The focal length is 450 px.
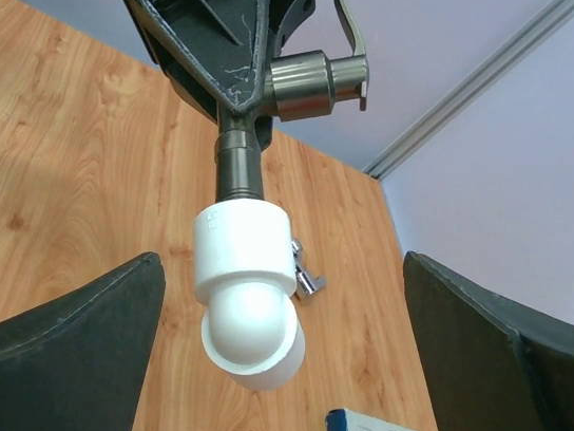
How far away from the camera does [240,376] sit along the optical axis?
14.8 centimetres

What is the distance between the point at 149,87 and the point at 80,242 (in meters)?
0.299

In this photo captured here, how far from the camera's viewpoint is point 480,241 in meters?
0.729

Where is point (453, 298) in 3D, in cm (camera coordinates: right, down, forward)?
(4.1, 2.0, 11.0)

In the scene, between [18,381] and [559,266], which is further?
[559,266]

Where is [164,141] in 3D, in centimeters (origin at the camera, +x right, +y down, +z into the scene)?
(-16.6, -10.0, 61.0)

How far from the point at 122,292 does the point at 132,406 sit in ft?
0.108

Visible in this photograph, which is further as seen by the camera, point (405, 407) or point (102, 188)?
point (405, 407)

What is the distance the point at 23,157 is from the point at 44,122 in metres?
0.063

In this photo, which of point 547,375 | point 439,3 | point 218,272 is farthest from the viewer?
point 439,3

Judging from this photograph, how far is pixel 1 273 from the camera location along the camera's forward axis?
0.387 m

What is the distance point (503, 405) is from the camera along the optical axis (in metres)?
0.084

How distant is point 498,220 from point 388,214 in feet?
0.703

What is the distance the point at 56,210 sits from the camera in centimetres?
45.3

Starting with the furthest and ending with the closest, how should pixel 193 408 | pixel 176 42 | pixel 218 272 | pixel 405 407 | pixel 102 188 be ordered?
pixel 405 407, pixel 102 188, pixel 193 408, pixel 176 42, pixel 218 272

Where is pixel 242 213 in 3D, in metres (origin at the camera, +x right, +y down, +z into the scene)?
(-0.015, -0.001, 0.157)

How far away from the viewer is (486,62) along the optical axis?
2.639ft

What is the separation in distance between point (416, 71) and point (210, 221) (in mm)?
748

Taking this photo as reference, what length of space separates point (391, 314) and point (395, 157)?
37.0 centimetres

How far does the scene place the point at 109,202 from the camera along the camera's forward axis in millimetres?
498

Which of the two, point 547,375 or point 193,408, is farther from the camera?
point 193,408

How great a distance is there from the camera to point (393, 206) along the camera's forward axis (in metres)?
0.914

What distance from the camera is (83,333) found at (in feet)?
0.311
